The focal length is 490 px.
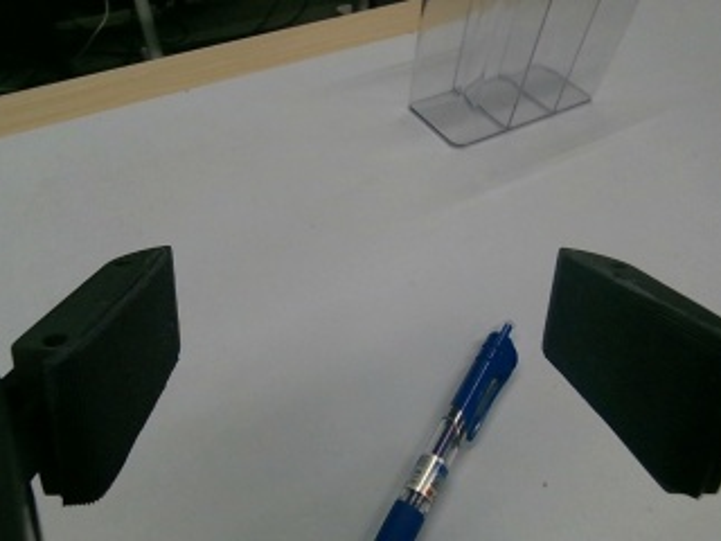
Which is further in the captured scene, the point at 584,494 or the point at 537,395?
the point at 537,395

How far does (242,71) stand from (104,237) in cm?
21.2

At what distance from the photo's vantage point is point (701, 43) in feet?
1.403

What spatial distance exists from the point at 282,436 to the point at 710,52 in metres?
0.461

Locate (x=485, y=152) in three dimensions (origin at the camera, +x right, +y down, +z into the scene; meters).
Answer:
(0.080, -0.077, 0.322)

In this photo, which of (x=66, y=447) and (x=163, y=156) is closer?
(x=66, y=447)

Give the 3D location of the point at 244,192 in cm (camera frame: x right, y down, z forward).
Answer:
(-6.9, -4.6, 28.7)

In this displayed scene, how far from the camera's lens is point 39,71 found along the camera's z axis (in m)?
1.426

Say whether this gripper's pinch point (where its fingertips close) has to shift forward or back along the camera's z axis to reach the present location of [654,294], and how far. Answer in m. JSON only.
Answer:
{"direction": "back", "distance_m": 0.028}

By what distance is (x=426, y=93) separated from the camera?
33.9 centimetres

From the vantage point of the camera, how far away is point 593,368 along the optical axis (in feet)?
0.316

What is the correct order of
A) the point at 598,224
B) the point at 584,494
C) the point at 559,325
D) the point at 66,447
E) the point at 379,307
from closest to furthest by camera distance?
the point at 66,447 → the point at 559,325 → the point at 584,494 → the point at 379,307 → the point at 598,224

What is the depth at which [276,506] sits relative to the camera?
18.1cm

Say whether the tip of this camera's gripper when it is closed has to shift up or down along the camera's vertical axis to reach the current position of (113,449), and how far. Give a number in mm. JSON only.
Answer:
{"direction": "down", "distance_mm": 26}

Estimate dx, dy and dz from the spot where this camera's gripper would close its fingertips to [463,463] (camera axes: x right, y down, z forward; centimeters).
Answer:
(3.7, 7.4, 8.4)

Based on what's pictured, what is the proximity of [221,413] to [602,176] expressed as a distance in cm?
26.3

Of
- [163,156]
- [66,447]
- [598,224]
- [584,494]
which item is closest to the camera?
[66,447]

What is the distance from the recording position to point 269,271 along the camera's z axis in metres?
0.251

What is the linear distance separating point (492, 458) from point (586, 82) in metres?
0.276

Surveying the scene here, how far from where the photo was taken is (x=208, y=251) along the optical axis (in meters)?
0.258

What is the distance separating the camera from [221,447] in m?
0.193

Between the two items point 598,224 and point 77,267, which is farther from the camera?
point 598,224

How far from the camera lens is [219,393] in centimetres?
20.8

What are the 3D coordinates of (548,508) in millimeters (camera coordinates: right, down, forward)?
(70, 89, 186)

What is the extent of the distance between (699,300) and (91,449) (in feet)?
0.913

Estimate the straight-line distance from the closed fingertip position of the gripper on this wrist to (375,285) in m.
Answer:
0.137

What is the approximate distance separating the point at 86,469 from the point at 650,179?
1.107 feet
